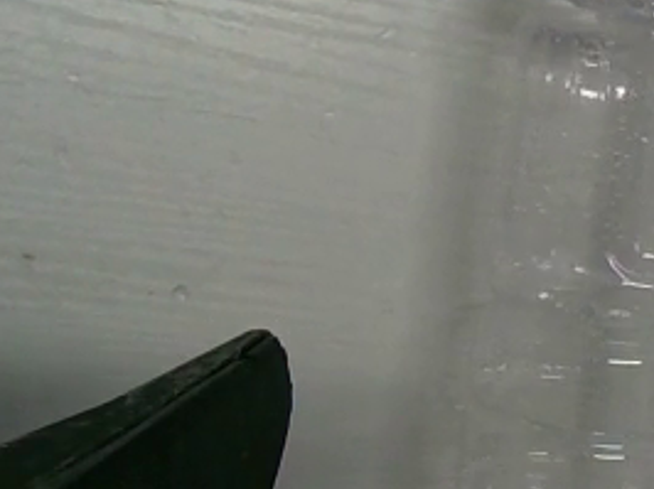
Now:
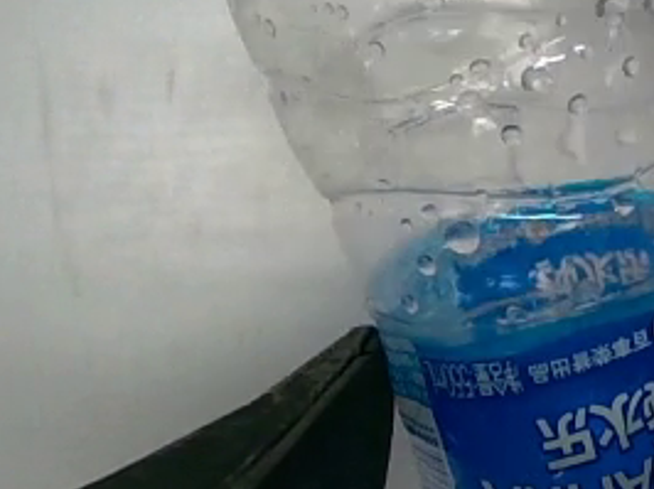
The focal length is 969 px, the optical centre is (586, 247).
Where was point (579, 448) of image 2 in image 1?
moved
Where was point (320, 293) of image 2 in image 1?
out of view
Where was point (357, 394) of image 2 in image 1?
on the gripper
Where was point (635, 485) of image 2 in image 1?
moved
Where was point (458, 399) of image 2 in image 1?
moved
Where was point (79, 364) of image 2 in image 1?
out of view
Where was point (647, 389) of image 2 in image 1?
moved
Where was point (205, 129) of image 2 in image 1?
out of view
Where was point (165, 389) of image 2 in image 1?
out of view
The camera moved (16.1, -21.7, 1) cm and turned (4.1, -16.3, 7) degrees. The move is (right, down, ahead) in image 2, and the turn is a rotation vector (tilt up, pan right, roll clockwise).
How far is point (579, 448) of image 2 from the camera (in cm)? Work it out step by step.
In image 1: it moved, so can't triangulate
Estimated depth ≈ 13.0 cm
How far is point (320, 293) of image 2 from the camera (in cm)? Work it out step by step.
In image 1: out of view, so can't triangulate
Estimated depth ≈ 27.2 cm
